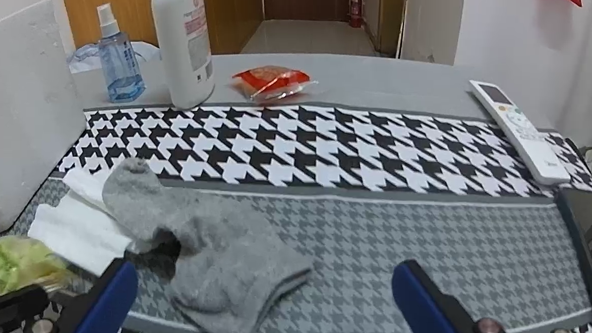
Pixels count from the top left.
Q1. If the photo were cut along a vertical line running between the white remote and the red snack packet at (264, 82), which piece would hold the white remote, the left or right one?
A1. right

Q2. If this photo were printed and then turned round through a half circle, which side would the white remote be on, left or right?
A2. left

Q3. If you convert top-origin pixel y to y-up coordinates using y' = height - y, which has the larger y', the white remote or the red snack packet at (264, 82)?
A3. the red snack packet

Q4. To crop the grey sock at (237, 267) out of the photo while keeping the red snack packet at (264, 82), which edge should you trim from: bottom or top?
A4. bottom

